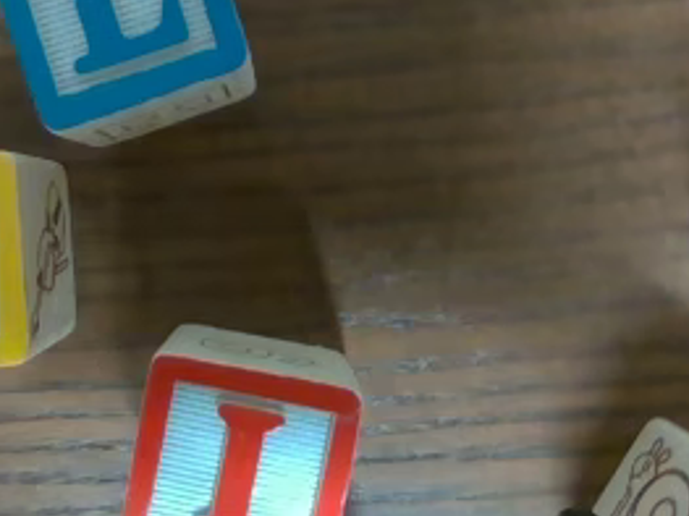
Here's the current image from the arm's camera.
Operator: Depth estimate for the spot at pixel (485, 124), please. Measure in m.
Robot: I'd estimate 0.147 m.
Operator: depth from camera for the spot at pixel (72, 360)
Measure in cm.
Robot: The camera is 14.4 cm from the spot at pixel (72, 360).
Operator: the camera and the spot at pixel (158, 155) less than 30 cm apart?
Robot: Yes
